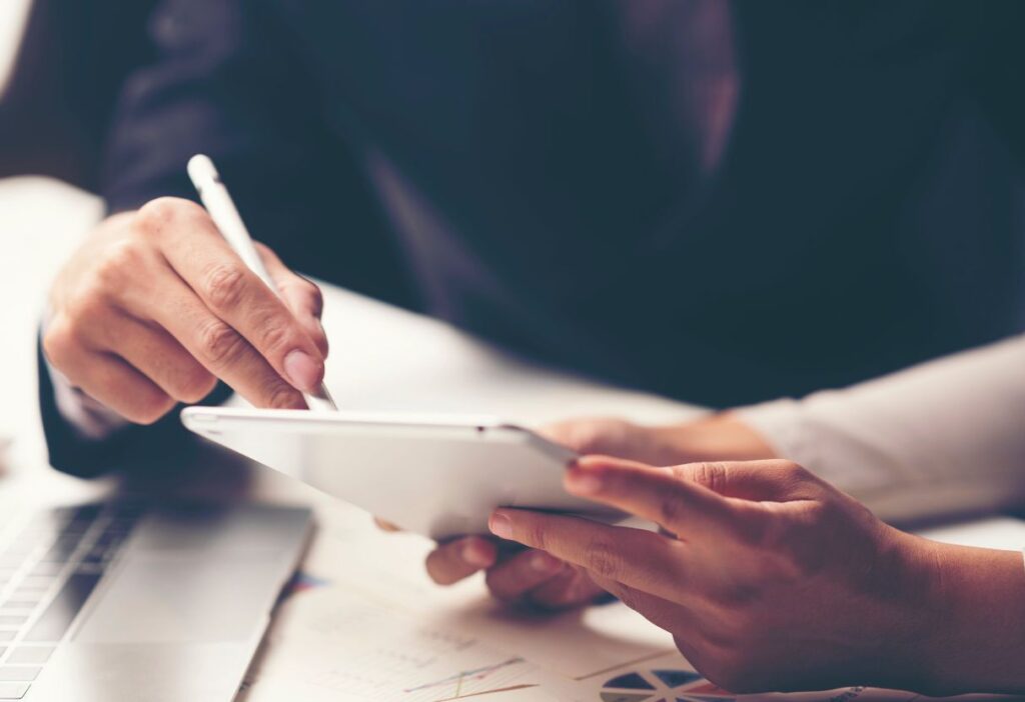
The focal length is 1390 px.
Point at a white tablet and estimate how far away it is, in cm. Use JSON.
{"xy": [406, 463], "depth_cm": 49.4}
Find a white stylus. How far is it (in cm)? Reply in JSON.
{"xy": [240, 242], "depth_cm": 62.4}
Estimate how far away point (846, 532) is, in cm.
51.3
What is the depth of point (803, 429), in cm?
76.3
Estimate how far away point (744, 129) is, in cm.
82.4
